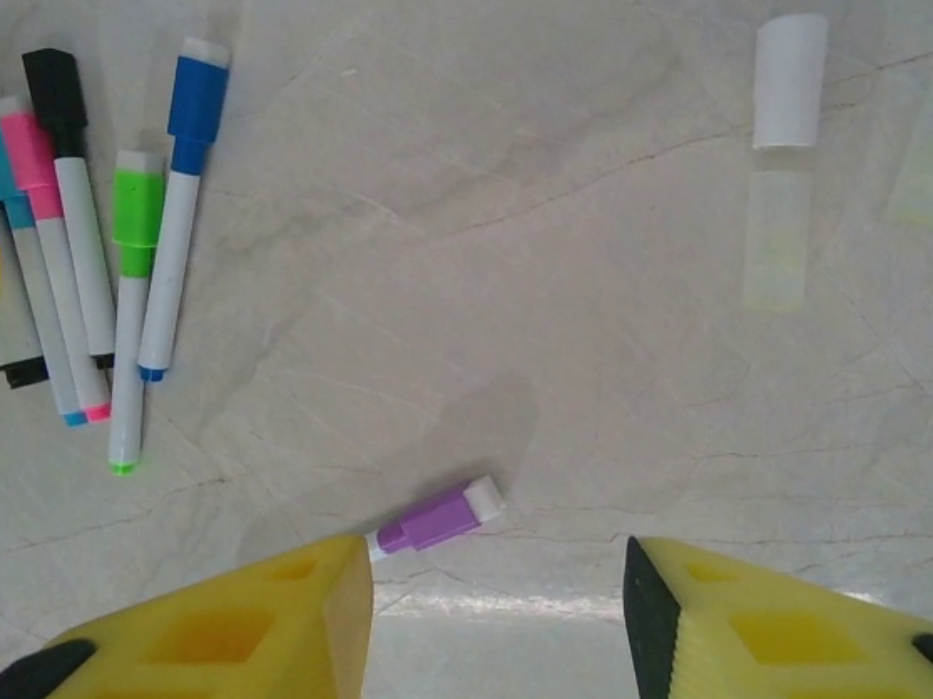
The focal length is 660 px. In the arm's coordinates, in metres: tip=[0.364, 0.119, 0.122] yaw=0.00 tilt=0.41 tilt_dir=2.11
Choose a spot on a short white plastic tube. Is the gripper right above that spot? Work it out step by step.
Short white plastic tube: pixel (791, 81)
Where the gripper would land: (576, 402)
Gap right in the picture ≈ 0.056 m
Gap up in the picture ≈ 0.088 m
Picture right, in the arm's axes = (cos(yaw), sin(yaw)) = (cos(0.00), sin(0.00)) = (1.000, 0.000)
Picture up, in the arm's axes = (-sin(yaw), cos(yaw)) = (0.000, 1.000)
Move = gap right × picture right + gap up × picture up = 0.056 × (1.000, 0.000) + 0.088 × (0.000, 1.000) = (0.056, 0.088) m
Target = tip + move = (0.364, 0.119) + (0.056, 0.088) = (0.420, 0.207) m
Distance to move = √(0.056² + 0.088²) = 0.104 m
Lined up (within 0.02 m)? 0.104 ≥ 0.02, so no
